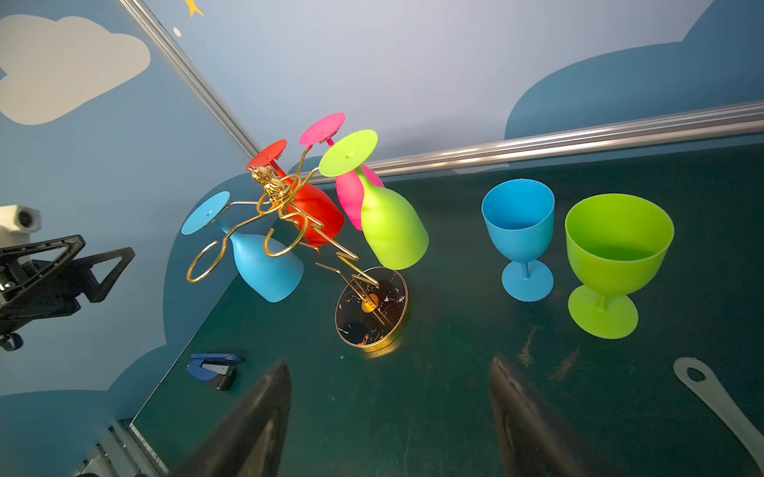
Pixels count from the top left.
For the green cup located at (x=619, y=229) to switch to the other side of the gripper, must it move left or right in the camera's view? -> left
Would at least one of these be false in the camera view: 'the green cup located at (x=619, y=229) is left of the gripper', 'the gripper is right of the green cup located at (x=619, y=229)'? -> yes
If the photo were flipped horizontally, which side would the blue cup located at (x=518, y=204) be on, left or right? -> left
